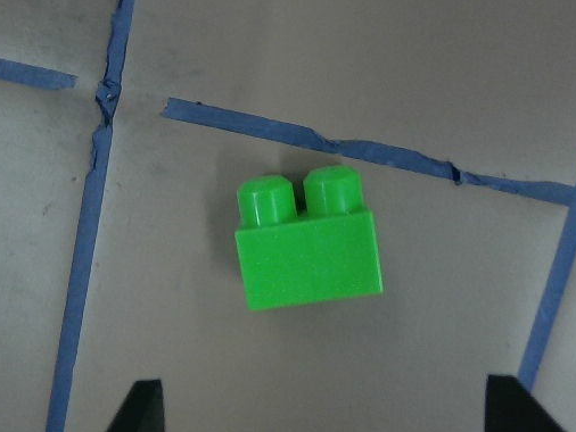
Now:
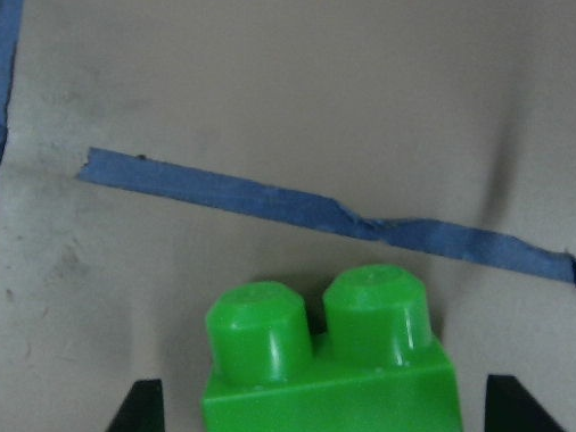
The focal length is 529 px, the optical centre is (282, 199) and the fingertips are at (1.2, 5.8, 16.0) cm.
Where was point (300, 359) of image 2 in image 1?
[289, 213]
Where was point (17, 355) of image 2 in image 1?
[122, 223]
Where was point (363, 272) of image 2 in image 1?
[327, 168]
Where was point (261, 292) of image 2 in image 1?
[267, 178]
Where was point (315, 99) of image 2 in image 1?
[300, 69]
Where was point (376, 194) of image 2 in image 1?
[335, 126]
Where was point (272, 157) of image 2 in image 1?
[275, 103]
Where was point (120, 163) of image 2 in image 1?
[186, 106]
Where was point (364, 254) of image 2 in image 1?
[328, 160]
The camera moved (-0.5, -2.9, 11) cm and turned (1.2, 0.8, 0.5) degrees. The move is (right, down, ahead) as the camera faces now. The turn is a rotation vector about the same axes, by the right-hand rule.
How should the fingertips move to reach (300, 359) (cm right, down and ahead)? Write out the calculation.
In image 1: (289, 213)
Lens distortion: small
Corrected for the turn = (289, 213) rotated by (-1.2, -0.8, -0.5) degrees = (282, 224)
Disparity in y = 224 - 359 = -135 px
Pixels from centre = 224 - 199 = 25 px
Depth = (focal length * move down - pixels from centre * move ahead) / disparity = (529 * (-2.9) - 25 * 11) / (-135) = (-1534.1 - 275) / (-135) = -1809.1 / (-135) = 13.4 cm
Right of the camera = (x - centre x) * depth / focal length = (300 - 282) * 13.4 / 529 = 0.5 cm
Down from the camera = (y - centre y) * depth / focal length = (359 - 199) * 13.4 / 529 = 4.1 cm
From the fingertips = (right, down, depth) - fingertips = (0.5, 4.1, 13.4) - (1.2, 5.8, 16.0) = (-0.7, -1.7, -2.6) cm
Would closing now pinch that exact spot? no
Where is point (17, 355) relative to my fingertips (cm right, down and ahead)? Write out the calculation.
In image 1: (122, 223)
Lens distortion: small
Corrected for the turn = (122, 223) rotated by (-1.2, -0.8, -0.5) degrees = (114, 236)
Disparity in y = 236 - 355 = -119 px
Pixels from centre = 236 - 199 = 37 px
Depth = (focal length * move down - pixels from centre * move ahead) / disparity = (529 * (-2.9) - 37 * 11) / (-119) = (-1534.1 - 407) / (-119) = -1941.1 / (-119) = 16.3 cm
Right of the camera = (x - centre x) * depth / focal length = (17 - 282) * 16.3 / 529 = -8.2 cm
Down from the camera = (y - centre y) * depth / focal length = (355 - 199) * 16.3 / 529 = 4.8 cm
From the fingertips = (right, down, depth) - fingertips = (-8.2, 4.8, 16.3) - (1.2, 5.8, 16.0) = (-9.4, -1.0, 0.3) cm
Would closing now pinch that exact spot? no
